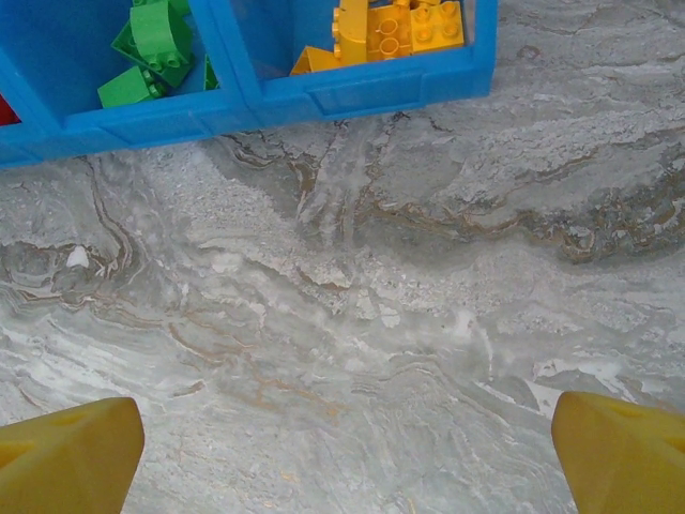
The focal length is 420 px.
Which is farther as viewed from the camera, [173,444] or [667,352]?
[173,444]

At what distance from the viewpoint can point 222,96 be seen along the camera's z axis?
10.62 inches

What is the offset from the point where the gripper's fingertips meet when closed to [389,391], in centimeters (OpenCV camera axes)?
(2.7, 4.8, 16.7)

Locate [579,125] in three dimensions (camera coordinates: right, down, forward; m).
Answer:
(0.154, -0.086, 0.271)

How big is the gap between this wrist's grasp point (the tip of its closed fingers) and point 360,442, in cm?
18.3

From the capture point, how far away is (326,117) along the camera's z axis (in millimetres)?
283

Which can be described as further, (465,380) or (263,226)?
(263,226)

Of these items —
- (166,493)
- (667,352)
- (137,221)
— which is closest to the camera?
(667,352)

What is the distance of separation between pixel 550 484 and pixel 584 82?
25.1 cm

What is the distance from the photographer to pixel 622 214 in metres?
0.25

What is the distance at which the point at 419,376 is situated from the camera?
259mm

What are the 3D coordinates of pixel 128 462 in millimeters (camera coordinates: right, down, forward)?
(-46, 44, 89)

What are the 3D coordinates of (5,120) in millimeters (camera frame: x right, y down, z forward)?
(-265, -108, 325)

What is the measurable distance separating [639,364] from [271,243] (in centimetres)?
24.0

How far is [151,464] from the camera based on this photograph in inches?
11.18

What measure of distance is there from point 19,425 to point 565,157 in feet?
0.97

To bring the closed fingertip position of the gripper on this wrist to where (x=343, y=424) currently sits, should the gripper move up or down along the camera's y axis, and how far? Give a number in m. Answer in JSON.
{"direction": "down", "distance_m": 0.070}

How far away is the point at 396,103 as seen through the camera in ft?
0.89

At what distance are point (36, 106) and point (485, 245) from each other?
1.031 feet

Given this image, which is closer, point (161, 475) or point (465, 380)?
point (465, 380)

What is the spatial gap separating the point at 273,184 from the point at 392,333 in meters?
0.14

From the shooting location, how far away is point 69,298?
329 mm

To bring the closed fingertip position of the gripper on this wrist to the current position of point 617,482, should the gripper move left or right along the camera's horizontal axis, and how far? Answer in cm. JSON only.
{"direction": "right", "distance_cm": 4.8}

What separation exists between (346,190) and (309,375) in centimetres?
12.9

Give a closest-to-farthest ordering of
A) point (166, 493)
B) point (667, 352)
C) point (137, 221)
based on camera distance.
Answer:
point (667, 352) < point (166, 493) < point (137, 221)

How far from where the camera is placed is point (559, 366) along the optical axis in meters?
0.24

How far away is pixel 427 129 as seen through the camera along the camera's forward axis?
294 millimetres
